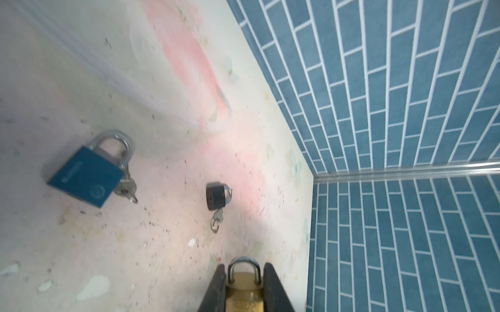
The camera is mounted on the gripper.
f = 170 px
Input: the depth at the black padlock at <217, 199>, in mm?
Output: The camera is 260 millimeters from the black padlock at <217, 199>.
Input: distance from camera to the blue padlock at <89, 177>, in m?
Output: About 0.141 meters from the camera.
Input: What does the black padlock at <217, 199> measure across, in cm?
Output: roughly 3.6 centimeters
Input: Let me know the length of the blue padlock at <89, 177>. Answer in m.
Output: Roughly 0.066 meters at its longest.
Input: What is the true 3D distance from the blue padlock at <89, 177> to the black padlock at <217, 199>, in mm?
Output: It comes to 151 millimeters.
